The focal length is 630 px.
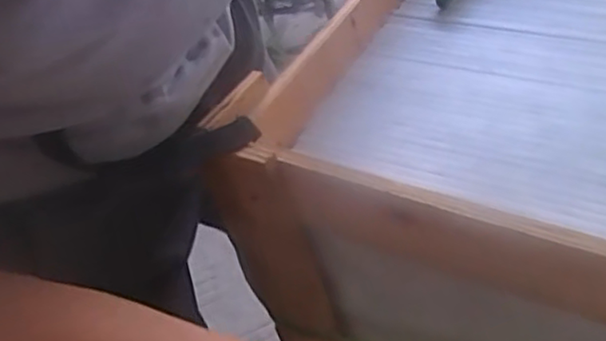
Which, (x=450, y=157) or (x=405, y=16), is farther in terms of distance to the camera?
(x=405, y=16)

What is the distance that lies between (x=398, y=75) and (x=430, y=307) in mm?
234

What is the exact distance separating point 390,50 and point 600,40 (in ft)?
0.752

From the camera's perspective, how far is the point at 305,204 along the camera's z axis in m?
0.522

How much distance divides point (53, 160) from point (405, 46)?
367 mm

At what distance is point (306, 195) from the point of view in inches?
20.13

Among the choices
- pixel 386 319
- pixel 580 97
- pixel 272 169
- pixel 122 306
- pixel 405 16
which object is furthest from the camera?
pixel 405 16

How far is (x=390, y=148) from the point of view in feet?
1.845

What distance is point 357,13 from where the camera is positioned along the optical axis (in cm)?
67.1

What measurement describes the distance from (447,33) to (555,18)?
0.423ft

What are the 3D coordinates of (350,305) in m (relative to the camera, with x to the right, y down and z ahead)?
(0.050, 0.128, 0.622)

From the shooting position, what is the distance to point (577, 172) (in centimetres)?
49.8

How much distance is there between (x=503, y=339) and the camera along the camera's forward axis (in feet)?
1.816

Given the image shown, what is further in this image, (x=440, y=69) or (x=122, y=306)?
(x=440, y=69)

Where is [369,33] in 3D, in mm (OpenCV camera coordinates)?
(76, -156, 701)

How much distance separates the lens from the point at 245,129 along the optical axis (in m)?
0.518

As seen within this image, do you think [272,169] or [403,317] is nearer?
[272,169]

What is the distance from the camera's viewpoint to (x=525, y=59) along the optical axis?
2.040 ft

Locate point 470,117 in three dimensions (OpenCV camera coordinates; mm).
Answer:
(159, -49, 573)

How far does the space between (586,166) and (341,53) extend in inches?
10.98

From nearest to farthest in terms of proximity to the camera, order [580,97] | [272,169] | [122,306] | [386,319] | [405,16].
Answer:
1. [122,306]
2. [272,169]
3. [580,97]
4. [386,319]
5. [405,16]

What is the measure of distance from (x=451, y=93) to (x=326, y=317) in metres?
0.255

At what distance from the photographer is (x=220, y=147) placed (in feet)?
1.686
